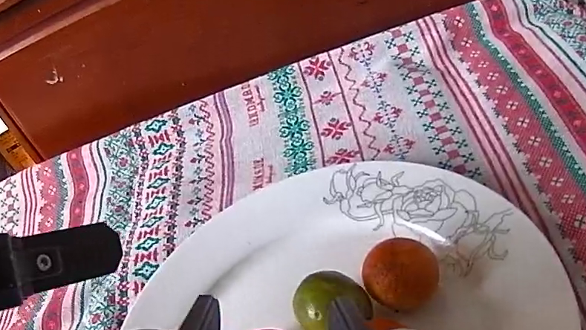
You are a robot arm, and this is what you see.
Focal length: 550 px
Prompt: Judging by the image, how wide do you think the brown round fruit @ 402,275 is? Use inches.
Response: 1.2 inches

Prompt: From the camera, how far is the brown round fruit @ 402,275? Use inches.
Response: 8.2 inches

